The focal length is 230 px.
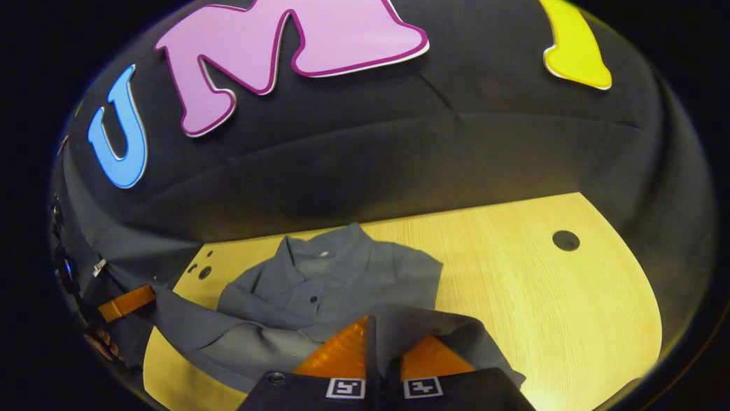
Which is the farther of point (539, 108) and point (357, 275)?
point (357, 275)

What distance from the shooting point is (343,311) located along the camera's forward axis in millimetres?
294

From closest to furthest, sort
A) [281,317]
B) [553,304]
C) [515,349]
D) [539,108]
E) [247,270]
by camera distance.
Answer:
[515,349], [553,304], [539,108], [281,317], [247,270]

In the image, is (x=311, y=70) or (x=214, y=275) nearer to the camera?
(x=311, y=70)

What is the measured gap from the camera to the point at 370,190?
1.233ft

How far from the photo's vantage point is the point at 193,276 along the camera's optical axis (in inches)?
19.07

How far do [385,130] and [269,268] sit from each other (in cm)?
36.5

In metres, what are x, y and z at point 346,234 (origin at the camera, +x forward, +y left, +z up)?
(0.435, 0.037, -0.063)

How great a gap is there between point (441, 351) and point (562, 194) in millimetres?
499

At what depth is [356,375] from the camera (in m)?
0.07

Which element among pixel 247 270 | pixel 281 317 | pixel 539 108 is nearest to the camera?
pixel 539 108

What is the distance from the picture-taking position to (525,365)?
0.14m

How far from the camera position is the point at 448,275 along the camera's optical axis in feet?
1.00

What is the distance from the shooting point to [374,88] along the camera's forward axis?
0.23 metres

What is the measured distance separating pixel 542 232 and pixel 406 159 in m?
0.28

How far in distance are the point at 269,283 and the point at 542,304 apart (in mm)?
462

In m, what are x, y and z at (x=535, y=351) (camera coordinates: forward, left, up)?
(0.149, -0.202, -0.192)

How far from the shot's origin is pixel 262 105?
239 mm

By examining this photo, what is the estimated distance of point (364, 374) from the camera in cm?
6.8

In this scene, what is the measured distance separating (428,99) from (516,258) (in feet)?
0.96

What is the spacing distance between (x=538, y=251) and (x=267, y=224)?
532mm

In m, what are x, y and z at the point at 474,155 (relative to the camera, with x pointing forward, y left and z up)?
(0.306, -0.164, 0.090)

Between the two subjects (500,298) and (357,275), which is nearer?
(500,298)
